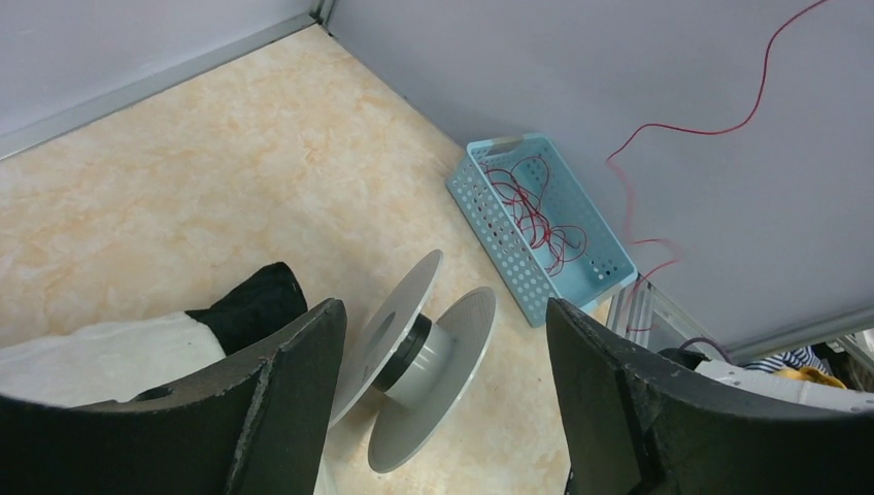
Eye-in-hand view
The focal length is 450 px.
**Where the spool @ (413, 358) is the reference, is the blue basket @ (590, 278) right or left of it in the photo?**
right

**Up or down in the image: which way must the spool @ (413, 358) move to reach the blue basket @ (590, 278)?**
up

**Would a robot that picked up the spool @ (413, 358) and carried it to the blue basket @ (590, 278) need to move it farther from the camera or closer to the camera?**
farther

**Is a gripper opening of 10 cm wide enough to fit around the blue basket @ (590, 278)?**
No

